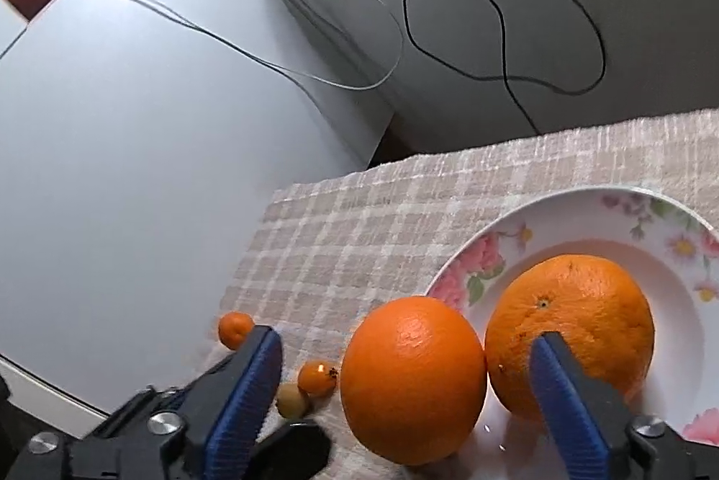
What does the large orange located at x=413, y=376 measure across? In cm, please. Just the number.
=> 6.0
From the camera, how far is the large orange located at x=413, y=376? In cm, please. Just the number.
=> 16.0
